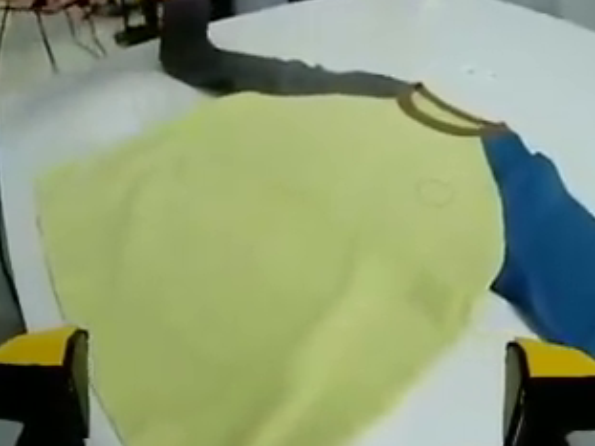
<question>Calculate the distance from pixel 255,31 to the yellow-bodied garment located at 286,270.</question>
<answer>53.7 cm</answer>
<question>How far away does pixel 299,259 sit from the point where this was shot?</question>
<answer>28.0 cm</answer>
